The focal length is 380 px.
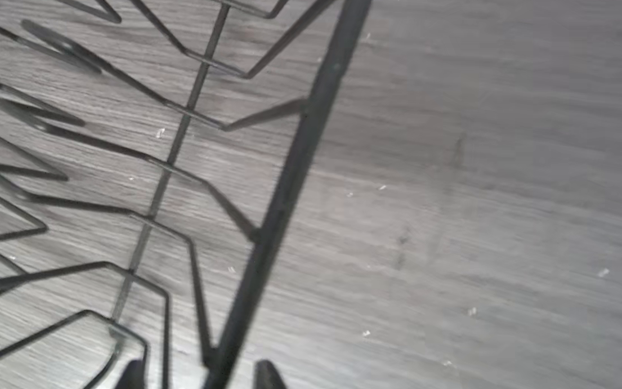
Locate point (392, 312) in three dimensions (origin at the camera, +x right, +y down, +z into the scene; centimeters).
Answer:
(3.3, 4.8, 18.9)

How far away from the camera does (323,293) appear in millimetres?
188

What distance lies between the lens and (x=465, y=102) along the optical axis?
19.0 centimetres

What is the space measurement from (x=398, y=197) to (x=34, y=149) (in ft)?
0.612

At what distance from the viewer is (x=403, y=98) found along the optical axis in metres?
0.189

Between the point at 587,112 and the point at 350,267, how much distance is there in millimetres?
114

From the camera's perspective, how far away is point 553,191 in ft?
0.629

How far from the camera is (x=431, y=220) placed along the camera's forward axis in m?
0.190

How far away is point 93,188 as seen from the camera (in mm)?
176

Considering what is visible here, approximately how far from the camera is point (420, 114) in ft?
0.622

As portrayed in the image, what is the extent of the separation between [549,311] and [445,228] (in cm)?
4.8

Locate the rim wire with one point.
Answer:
(301, 148)

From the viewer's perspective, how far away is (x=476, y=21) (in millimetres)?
191

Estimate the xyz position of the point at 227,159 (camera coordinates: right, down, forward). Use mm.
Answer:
(-42, -16, 183)

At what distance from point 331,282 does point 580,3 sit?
0.154m
